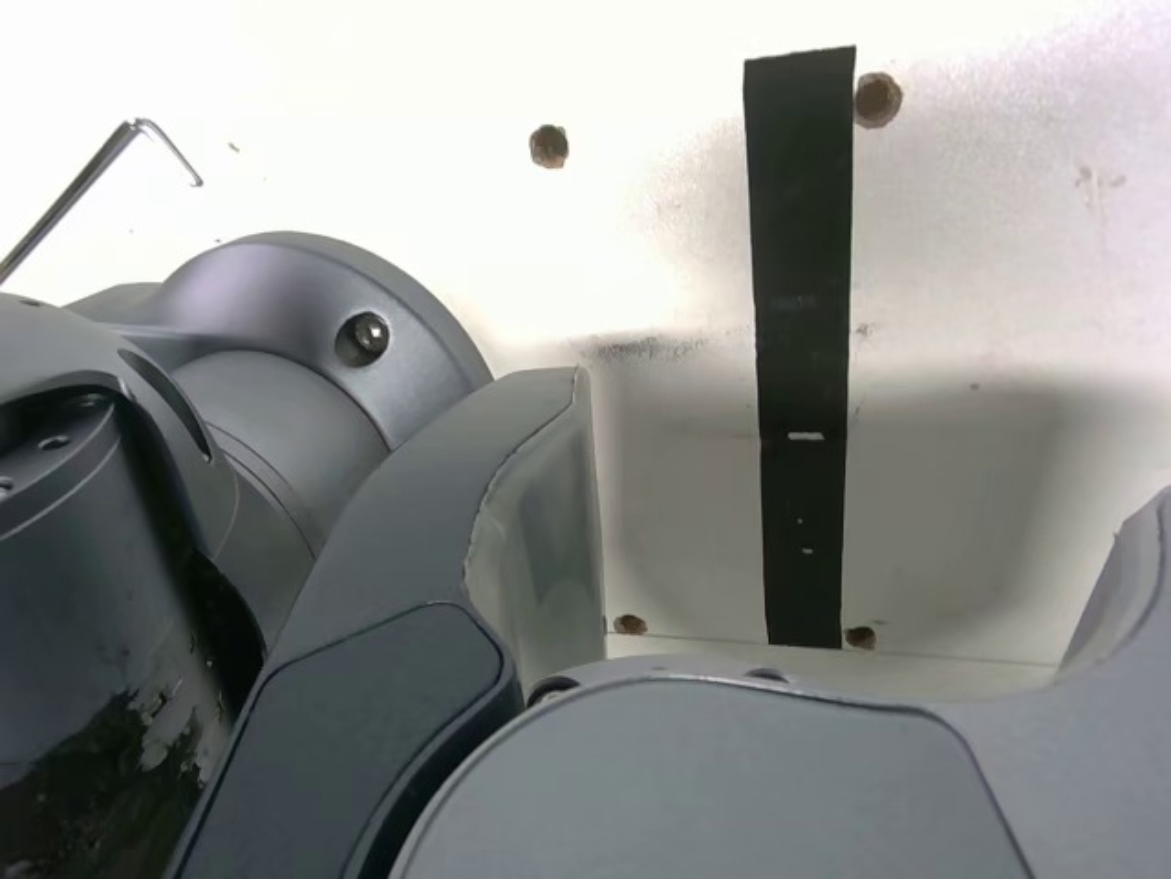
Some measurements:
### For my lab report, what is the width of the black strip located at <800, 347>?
20mm

